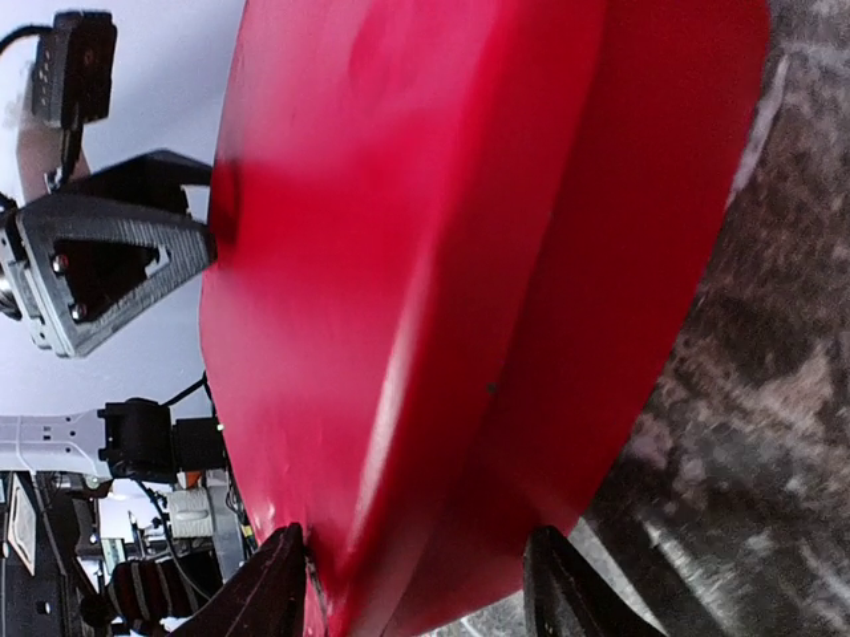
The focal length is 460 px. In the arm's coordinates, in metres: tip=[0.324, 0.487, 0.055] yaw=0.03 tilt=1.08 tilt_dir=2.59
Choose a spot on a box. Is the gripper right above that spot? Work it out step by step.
Box: pixel (450, 240)
Spot straight below the gripper: (414, 550)
Gap right in the picture ~ 0.044 m
Gap up in the picture ~ 0.057 m
Picture right, in the arm's axes = (cos(yaw), sin(yaw)) = (cos(0.03), sin(0.03)) = (1.000, 0.030)
Picture up, in the arm's axes = (-sin(yaw), cos(yaw)) = (-0.030, 1.000)
Move = gap right * picture right + gap up * picture up = 0.044 * (1.000, 0.030) + 0.057 * (-0.030, 1.000) = (0.042, 0.058) m
Goal = tip + move = (0.324, 0.487) + (0.042, 0.058) = (0.366, 0.545) m
Length of the move = sqrt(0.042**2 + 0.058**2) = 0.072 m
Lined up (within 0.02 m)? 0.072 >= 0.02, so no
